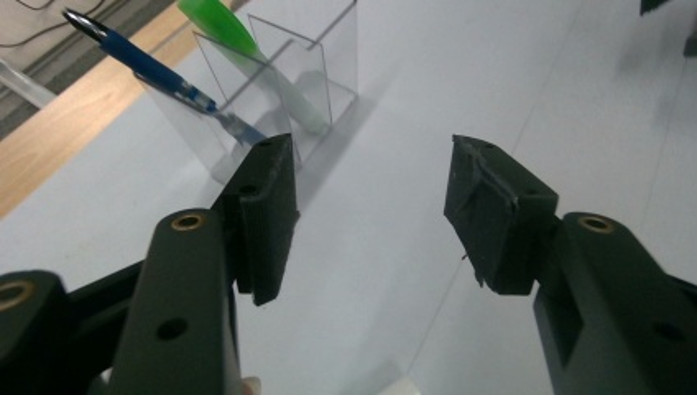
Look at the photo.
The photo places the spot at pixel (406, 209) at a depth of 24.7 centimetres.
As for the pen seen at (147, 66) and the holder seen at (321, 74), the farther away is the holder.
The marker seen at (239, 37) sits 19.6 centimetres from the camera.
Measured from the camera, the closer of the spot at pixel (112, 35) and the spot at pixel (428, 209) is the spot at pixel (112, 35).
Out of the spot at pixel (250, 120) and the spot at pixel (595, 37), closest to the camera is the spot at pixel (250, 120).
Comparing the spot at pixel (207, 78) and the spot at pixel (396, 173), the smaller distance from the camera belongs to the spot at pixel (207, 78).
Going straight from the pen seen at (147, 66) to the marker seen at (239, 37) covers 5.0 centimetres.
The real-world distance between the holder seen at (321, 74) and the spot at pixel (595, 37) is approximately 26.3 centimetres.
